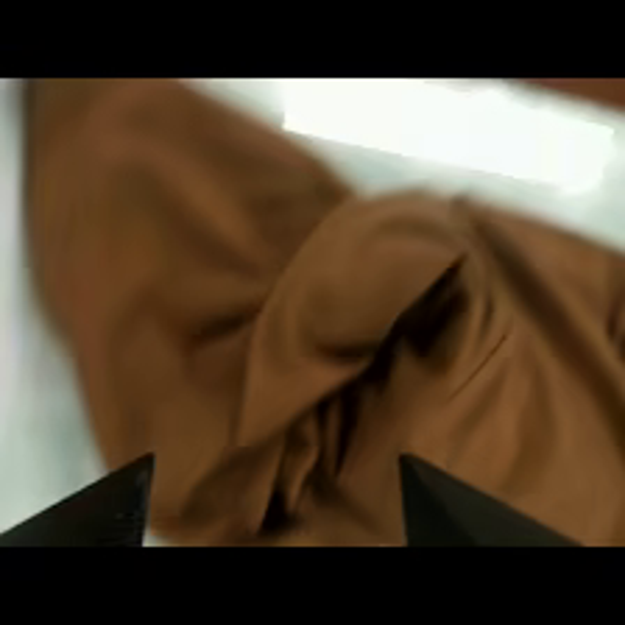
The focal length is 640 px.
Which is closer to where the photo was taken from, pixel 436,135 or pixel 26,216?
Pixel 26,216.

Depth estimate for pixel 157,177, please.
13.6 in.

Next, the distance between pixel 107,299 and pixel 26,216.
2.6 in.

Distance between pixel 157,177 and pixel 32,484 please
6.8 in.

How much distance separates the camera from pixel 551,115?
16.6 in.

